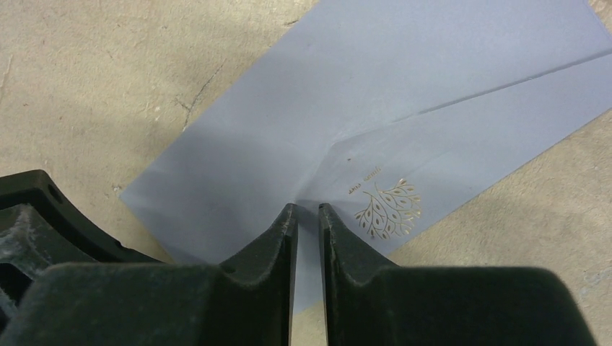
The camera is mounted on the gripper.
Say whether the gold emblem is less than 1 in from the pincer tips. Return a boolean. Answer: false
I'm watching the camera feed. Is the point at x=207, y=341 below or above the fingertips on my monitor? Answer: In the image, the point at x=207, y=341 is below the fingertips.
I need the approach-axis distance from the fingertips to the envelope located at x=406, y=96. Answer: 1.5 in forward.
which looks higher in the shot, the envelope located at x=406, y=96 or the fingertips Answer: The envelope located at x=406, y=96 is higher in the shot.
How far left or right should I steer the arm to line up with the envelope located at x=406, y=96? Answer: Maybe 1.7 in to the right.
